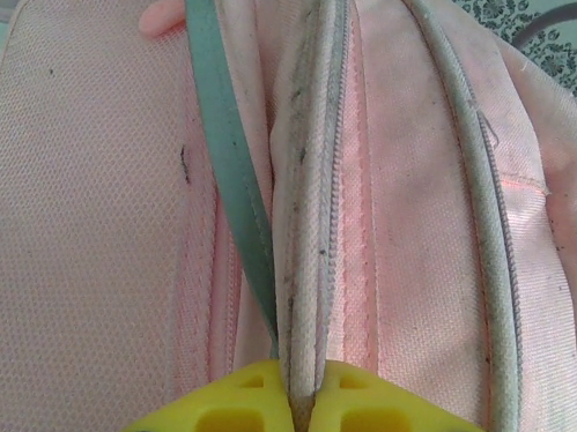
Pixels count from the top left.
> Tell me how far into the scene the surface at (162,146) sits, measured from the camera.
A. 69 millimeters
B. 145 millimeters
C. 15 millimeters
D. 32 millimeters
B.
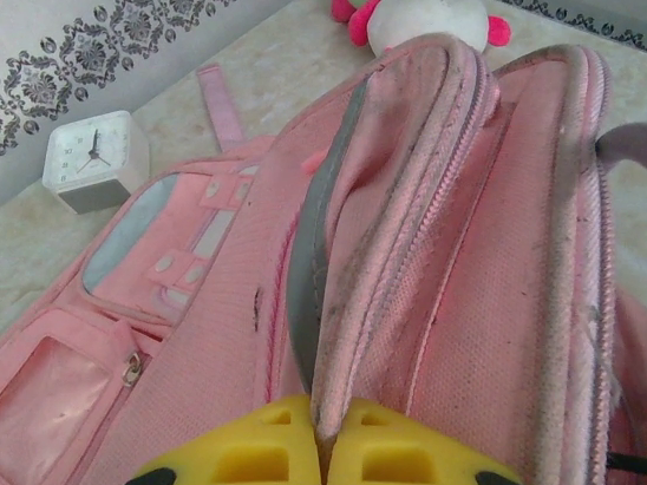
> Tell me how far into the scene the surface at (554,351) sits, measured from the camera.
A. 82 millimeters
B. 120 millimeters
A.
